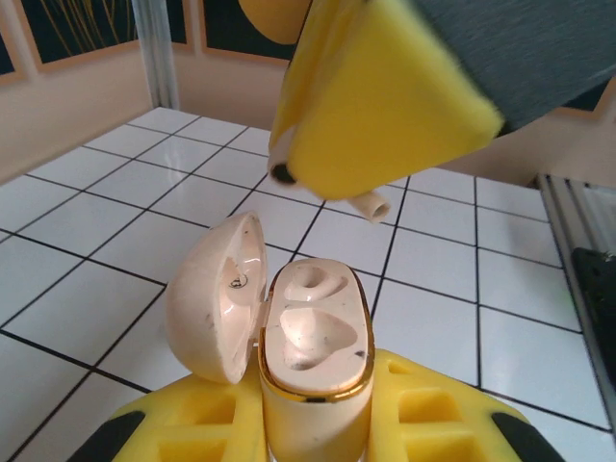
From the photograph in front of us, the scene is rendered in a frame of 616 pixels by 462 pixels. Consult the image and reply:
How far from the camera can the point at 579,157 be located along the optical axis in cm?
60.3

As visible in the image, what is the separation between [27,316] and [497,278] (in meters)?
0.471

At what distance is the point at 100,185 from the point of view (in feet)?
1.680

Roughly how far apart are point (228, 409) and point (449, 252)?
1.401ft

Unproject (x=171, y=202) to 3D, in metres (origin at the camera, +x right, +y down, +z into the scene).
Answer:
(-0.174, -0.040, 0.492)

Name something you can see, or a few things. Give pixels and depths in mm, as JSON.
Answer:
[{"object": "case", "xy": [313, 337], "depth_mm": 79}]

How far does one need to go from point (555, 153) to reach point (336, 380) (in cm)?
69.6

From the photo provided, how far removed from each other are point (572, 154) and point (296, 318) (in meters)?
0.691

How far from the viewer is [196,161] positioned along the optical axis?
582mm

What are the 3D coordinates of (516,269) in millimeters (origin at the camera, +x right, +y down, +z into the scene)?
(243, 41, 437)

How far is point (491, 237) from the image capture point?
1.585 ft

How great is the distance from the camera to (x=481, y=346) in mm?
348

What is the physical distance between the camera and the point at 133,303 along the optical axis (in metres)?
0.358

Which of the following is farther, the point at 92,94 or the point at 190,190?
the point at 92,94

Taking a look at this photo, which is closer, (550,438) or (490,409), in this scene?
(490,409)

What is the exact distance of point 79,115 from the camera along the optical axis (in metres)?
0.626

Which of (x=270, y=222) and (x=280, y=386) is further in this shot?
(x=270, y=222)

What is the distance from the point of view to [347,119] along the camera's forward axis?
0.232 ft
